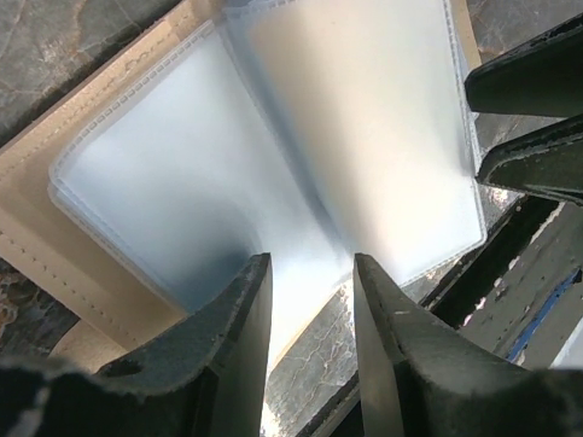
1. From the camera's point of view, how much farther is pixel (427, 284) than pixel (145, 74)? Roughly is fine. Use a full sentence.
Behind pixel (145, 74), at a greater camera distance, sits pixel (427, 284), by 11 centimetres.
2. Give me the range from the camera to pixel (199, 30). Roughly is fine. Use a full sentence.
Along the camera's viewing axis, pixel (199, 30) is 12 centimetres out.
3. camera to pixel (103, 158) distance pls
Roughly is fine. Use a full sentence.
The distance from the camera to pixel (103, 158) is 11 centimetres.
